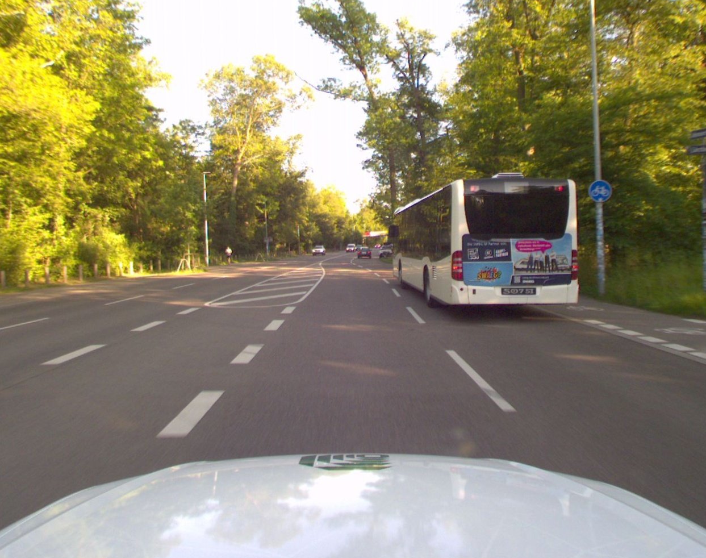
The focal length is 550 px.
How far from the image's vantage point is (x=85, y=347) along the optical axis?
9072mm

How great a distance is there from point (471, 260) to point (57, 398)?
23.2 feet

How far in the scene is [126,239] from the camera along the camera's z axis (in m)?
39.0

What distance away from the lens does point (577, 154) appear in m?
17.4

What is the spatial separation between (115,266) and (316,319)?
26.1m

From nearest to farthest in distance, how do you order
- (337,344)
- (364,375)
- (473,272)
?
1. (364,375)
2. (337,344)
3. (473,272)

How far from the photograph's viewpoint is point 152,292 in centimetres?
2066

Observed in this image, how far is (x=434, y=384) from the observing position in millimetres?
6438

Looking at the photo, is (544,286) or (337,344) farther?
(544,286)

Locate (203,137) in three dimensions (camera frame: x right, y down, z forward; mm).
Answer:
(-18953, -17553, 67544)

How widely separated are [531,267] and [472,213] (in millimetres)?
1471

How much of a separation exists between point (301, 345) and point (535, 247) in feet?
15.3

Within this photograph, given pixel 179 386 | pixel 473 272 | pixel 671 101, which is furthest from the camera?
pixel 671 101

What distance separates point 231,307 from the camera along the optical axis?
590 inches

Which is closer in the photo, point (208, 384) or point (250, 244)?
point (208, 384)

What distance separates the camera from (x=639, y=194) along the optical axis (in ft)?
60.8

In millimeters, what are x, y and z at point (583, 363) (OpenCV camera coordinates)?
(3015, 1084, 7425)

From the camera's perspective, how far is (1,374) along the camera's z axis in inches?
277

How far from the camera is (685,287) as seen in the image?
43.5 ft

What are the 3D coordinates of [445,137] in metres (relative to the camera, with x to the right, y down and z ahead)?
(7.19, -11.02, 43.07)

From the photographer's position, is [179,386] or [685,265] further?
[685,265]

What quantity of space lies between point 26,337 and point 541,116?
49.2ft

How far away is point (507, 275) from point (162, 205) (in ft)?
121
